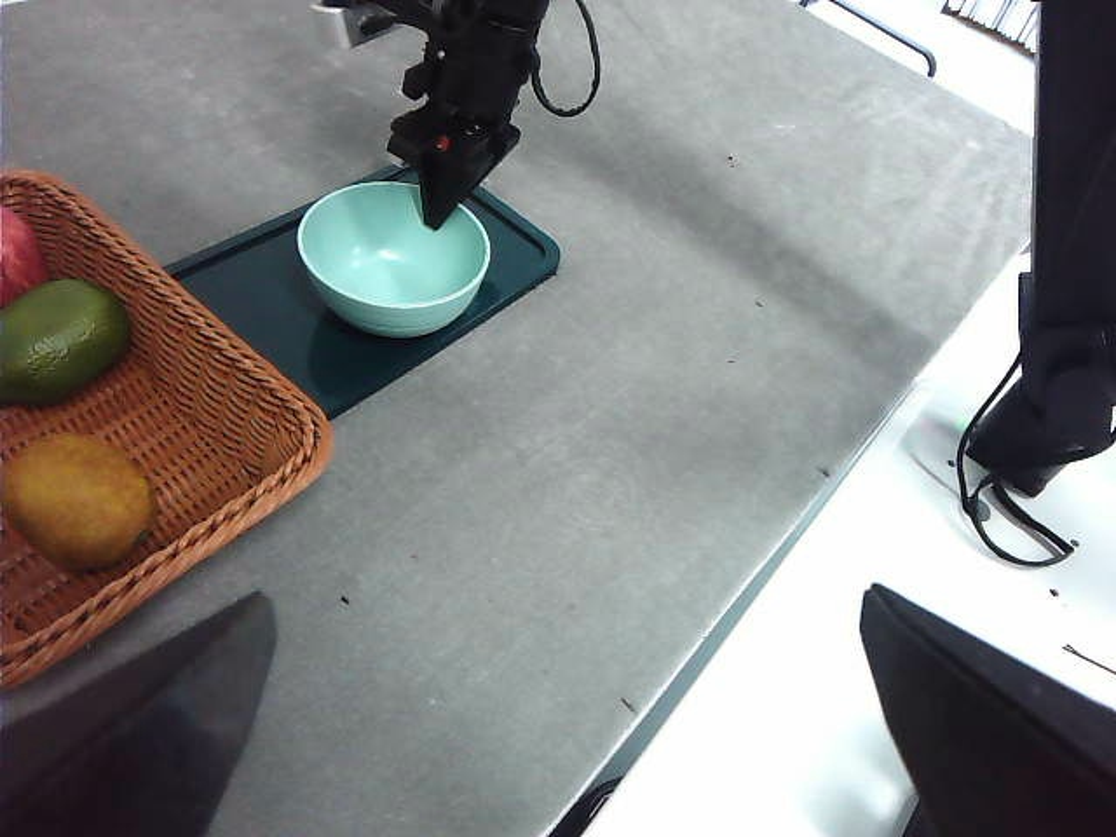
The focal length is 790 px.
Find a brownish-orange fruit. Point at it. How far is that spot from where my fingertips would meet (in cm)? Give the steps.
Where the fingertips would meet: pixel (577, 609), depth ≈ 12.3 cm
Brownish-orange fruit: pixel (74, 503), depth ≈ 36.8 cm
Forward = object depth - fingertip depth = 36.8 - 12.3 = 24.5 cm
Right of the fingertips ≈ -23.0 cm
Down from the fingertips ≈ 0.9 cm
Total distance = √(forward² + right² + down²) = √(24.5² + (-23.0)² + 0.9²) = 33.6 cm
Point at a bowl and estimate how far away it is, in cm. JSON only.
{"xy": [393, 264], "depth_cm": 56.3}
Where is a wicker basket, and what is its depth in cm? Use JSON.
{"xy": [227, 436], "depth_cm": 44.4}
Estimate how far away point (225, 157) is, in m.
0.618
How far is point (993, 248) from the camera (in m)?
0.742
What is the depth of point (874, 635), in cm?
11.6
